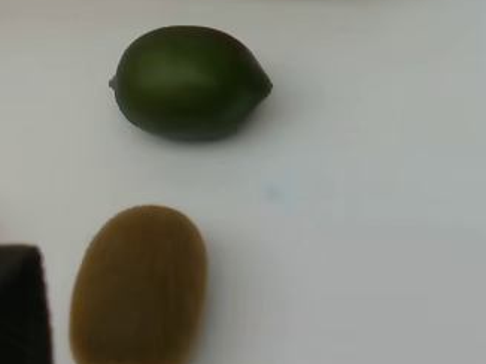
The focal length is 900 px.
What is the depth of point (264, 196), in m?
0.452
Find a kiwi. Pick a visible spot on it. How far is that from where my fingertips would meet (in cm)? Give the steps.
Where the fingertips would meet: pixel (365, 286), depth ~ 12.0 cm
Kiwi: pixel (137, 294), depth ~ 36.4 cm
Ahead = object depth - fingertip depth = 36.4 - 12.0 = 24.4 cm
Right of the fingertips ~ -8.2 cm
Down from the fingertips ~ 6.5 cm
Distance = sqrt(ahead**2 + right**2 + down**2) = sqrt(24.4**2 + (-8.2)**2 + 6.5**2) = 26.5 cm
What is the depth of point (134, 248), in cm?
37.9
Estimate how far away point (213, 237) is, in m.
0.436
